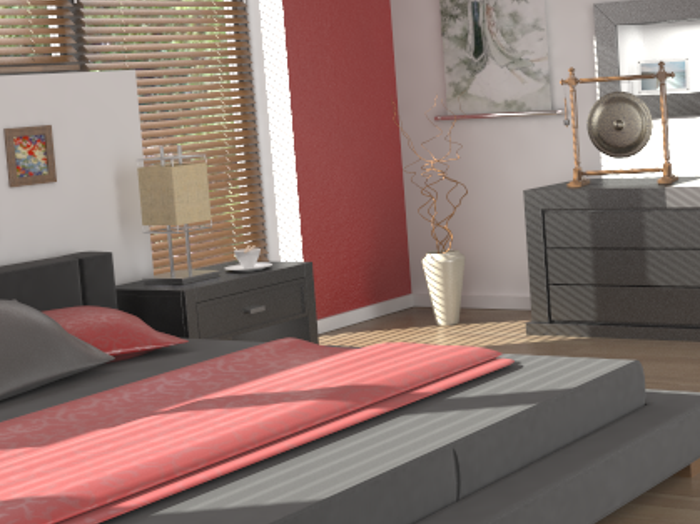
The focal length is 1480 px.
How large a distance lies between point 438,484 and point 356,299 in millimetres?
3746

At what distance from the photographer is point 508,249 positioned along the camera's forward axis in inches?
269

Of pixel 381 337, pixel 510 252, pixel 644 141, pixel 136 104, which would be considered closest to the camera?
pixel 136 104

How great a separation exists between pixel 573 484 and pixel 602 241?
2.73 meters

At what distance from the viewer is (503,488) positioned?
3246 mm

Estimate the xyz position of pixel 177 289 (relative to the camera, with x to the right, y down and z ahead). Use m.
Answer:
(-0.59, 0.09, 5.24)

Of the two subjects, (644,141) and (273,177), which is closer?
(644,141)

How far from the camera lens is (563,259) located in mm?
6031

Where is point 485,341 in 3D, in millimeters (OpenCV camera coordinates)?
(559, 327, 6103)

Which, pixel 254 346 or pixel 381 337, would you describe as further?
pixel 381 337

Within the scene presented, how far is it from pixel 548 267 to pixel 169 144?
5.36 feet

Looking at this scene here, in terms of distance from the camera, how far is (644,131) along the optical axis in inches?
236

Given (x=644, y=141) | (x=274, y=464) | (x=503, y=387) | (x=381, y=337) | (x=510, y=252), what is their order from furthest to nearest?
1. (x=510, y=252)
2. (x=381, y=337)
3. (x=644, y=141)
4. (x=503, y=387)
5. (x=274, y=464)

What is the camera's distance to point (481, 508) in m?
3.11

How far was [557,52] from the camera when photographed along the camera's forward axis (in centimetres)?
654

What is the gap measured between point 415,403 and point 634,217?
8.04 ft

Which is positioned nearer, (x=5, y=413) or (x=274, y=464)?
(x=274, y=464)

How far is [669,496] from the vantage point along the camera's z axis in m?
3.71

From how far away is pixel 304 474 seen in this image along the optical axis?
9.97 feet

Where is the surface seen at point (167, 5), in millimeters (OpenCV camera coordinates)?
(-738, -1048, 6117)

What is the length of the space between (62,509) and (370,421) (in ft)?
2.89

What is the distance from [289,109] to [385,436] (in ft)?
11.0

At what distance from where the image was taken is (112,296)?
528cm
